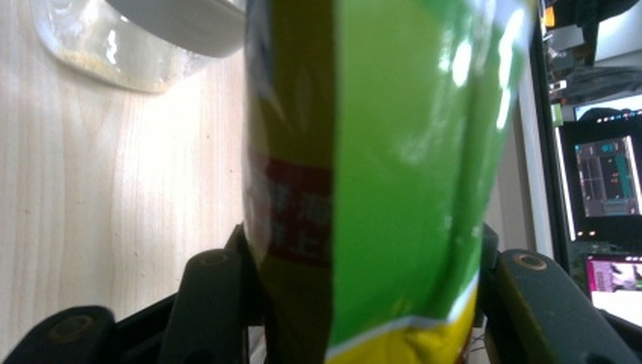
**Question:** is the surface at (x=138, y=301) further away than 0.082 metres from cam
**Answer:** Yes.

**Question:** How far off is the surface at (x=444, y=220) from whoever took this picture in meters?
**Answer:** 0.058 metres.

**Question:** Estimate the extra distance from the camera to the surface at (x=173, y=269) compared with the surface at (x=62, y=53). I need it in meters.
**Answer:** 0.036 metres.

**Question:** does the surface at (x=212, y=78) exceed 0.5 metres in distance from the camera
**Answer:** No.

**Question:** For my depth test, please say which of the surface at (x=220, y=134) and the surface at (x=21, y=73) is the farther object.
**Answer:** The surface at (x=220, y=134).

